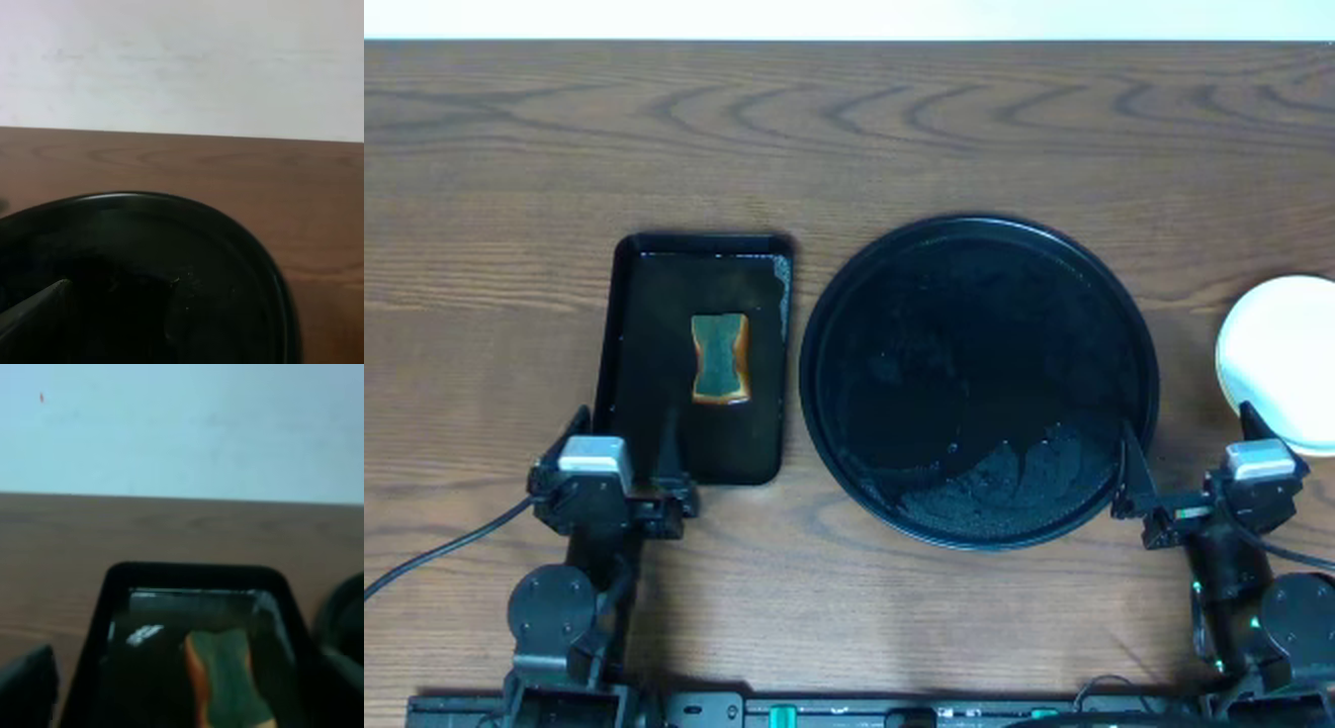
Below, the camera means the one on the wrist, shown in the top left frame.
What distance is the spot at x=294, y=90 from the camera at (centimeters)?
Roughly 53.2 centimeters from the viewpoint.
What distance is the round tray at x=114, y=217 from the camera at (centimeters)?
Roughly 41.7 centimeters from the viewpoint.
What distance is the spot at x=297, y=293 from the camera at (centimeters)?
Roughly 29.8 centimeters from the viewpoint.
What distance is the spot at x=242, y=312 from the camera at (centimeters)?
Roughly 28.1 centimeters from the viewpoint.
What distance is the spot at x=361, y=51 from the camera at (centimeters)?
Roughly 47.4 centimeters from the viewpoint.
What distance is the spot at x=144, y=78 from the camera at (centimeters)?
Roughly 60.4 centimeters from the viewpoint.
